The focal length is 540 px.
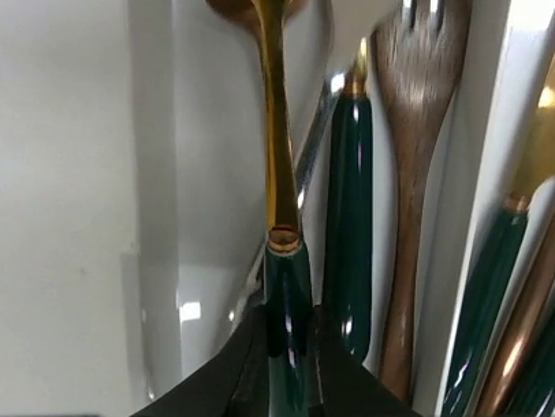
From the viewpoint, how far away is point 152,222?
0.17m

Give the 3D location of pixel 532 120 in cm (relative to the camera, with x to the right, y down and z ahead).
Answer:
(6.8, -2.3, 14.2)

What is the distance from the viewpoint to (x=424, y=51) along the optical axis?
0.455 ft

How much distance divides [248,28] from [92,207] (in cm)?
7.1

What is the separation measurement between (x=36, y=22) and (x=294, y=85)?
0.07m

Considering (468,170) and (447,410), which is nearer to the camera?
(468,170)

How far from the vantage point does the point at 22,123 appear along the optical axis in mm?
159

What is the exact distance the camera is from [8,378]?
18.8 cm

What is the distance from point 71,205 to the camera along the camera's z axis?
0.17m

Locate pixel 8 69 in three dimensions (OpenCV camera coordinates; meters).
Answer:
(-0.073, -0.038, 0.154)

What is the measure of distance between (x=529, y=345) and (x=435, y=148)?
7.1 cm

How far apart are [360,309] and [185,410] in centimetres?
8.6

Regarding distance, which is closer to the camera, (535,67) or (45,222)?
(535,67)

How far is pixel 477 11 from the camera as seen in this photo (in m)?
0.13

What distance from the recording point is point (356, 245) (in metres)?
0.15

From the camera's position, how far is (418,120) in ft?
0.46

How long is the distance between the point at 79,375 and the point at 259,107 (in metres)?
0.11

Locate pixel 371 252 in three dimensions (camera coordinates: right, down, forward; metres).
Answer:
(0.027, 0.012, 0.152)

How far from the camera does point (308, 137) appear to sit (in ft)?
0.48

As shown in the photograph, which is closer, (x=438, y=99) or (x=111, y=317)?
(x=438, y=99)

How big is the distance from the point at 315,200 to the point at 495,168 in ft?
0.17
